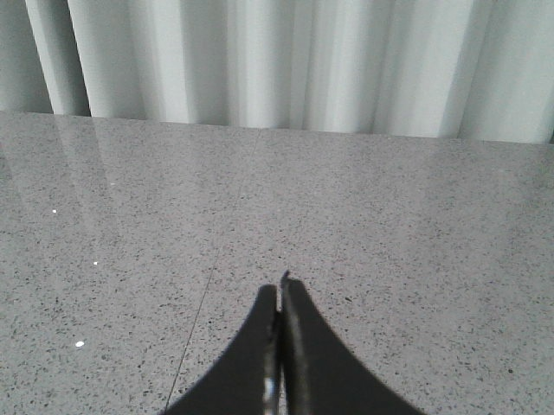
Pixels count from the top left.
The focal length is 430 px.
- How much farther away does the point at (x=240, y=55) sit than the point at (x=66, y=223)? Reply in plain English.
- My estimate is 19.3 cm.
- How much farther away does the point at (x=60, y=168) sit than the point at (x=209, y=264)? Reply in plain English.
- My estimate is 14.8 cm.
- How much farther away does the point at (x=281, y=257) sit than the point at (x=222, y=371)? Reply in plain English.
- My estimate is 33.5 cm.
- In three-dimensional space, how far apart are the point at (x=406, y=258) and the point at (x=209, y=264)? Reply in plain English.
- It comes to 18.8 cm.
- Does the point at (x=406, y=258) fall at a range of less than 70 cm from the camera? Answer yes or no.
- Yes.
